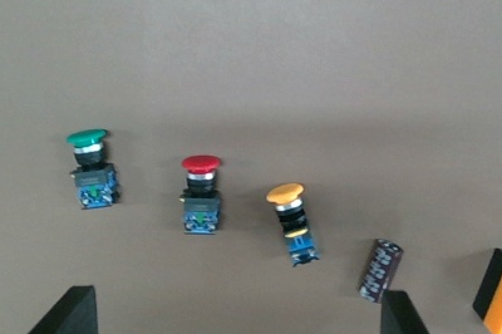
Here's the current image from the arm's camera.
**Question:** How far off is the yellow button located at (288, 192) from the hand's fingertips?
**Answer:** 335 millimeters.

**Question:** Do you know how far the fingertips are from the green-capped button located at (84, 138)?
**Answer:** 373 millimeters.

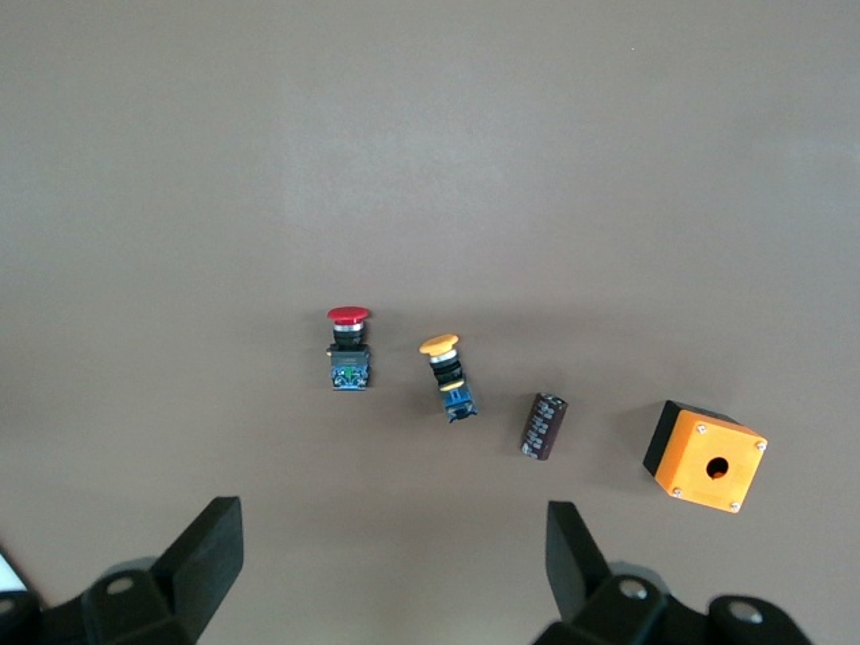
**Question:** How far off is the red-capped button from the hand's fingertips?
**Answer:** 346 millimeters.

